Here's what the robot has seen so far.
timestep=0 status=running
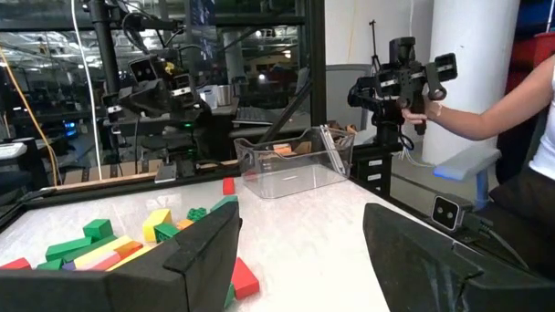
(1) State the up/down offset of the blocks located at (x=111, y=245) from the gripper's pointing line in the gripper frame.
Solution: Down: 0.196 metres
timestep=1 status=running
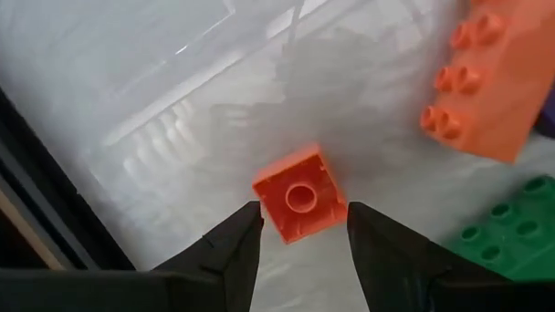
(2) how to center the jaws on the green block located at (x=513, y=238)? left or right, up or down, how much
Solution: Right: 0.089 metres / down: 0.012 metres
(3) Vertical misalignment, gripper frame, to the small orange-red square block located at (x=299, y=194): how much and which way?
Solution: Up: 0.002 metres
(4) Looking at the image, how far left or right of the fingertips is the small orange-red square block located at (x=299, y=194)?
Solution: Right: 0.003 metres
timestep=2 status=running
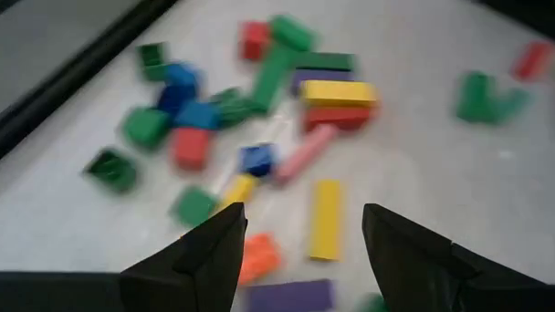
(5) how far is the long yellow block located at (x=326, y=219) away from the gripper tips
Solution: 0.175 metres
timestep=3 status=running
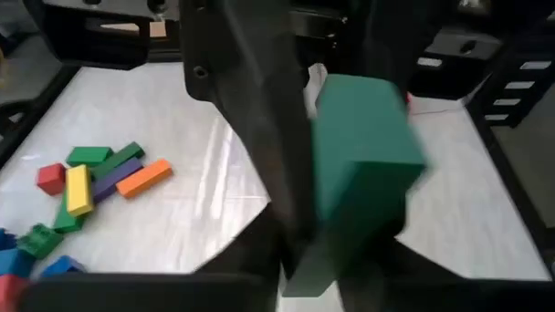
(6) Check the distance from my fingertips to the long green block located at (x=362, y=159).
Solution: 0.061 metres
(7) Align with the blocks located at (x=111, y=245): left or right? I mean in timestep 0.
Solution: Left
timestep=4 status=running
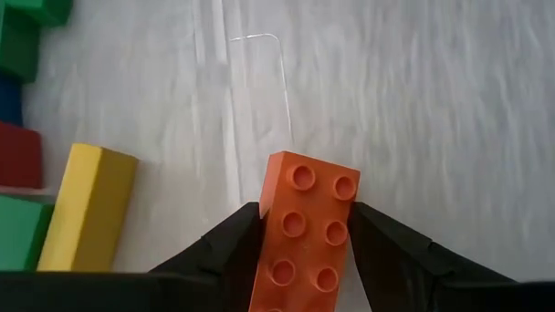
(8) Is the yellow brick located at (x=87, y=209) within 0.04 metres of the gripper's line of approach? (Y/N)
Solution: N
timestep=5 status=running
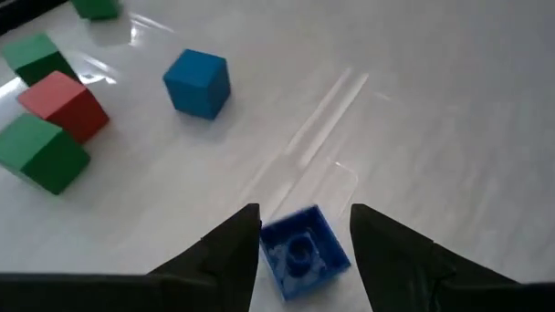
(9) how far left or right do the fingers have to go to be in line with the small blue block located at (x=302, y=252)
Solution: Right: 0.006 metres
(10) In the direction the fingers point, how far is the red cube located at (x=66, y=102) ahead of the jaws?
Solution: 0.076 metres
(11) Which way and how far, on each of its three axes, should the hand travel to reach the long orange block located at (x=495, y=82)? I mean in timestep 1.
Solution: Right: 0.065 metres / up: 0.049 metres / forward: 0.004 metres
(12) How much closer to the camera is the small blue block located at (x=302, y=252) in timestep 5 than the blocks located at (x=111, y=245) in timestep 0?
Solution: 0.279 metres
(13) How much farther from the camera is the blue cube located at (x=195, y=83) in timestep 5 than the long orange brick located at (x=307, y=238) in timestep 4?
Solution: 0.074 metres
